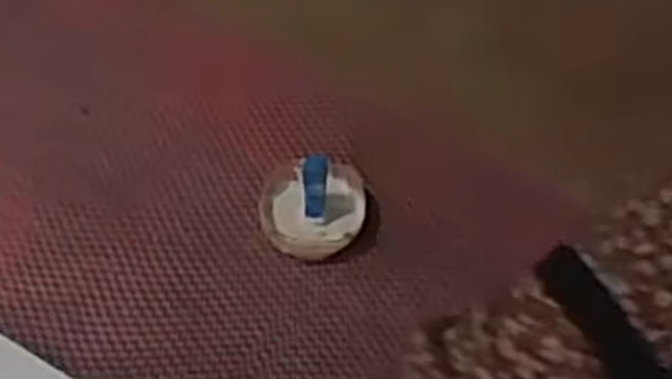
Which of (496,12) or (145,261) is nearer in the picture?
(145,261)

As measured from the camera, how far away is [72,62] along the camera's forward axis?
0.69m

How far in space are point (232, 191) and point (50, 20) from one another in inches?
7.81

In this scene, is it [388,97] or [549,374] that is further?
[388,97]

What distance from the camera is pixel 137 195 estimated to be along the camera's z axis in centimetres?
62.9

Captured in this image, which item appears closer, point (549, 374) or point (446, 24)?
point (549, 374)

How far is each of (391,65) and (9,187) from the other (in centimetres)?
111.7

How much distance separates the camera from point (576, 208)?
1731 millimetres

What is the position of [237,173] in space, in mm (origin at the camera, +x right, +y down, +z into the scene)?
(-61, -10, 636)

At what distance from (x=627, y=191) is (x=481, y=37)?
0.35 metres

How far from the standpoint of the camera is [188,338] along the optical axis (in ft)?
1.91

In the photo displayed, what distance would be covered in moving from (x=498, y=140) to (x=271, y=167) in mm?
1128

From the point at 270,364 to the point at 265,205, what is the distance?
4.00 inches

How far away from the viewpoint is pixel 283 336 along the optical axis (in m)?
0.58

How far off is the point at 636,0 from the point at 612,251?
1.27 metres

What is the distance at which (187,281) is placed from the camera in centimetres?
60.1

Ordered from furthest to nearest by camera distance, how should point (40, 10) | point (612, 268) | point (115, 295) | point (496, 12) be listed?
point (496, 12) > point (40, 10) > point (115, 295) > point (612, 268)

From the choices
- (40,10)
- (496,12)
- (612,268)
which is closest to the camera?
(612,268)

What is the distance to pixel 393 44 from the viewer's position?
1686 mm

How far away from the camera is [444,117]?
67.48 inches

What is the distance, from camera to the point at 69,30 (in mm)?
712

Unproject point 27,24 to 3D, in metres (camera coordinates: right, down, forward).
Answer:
(-0.213, -0.114, 0.714)

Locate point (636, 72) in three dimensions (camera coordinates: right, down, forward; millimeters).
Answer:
(476, -186, 1668)
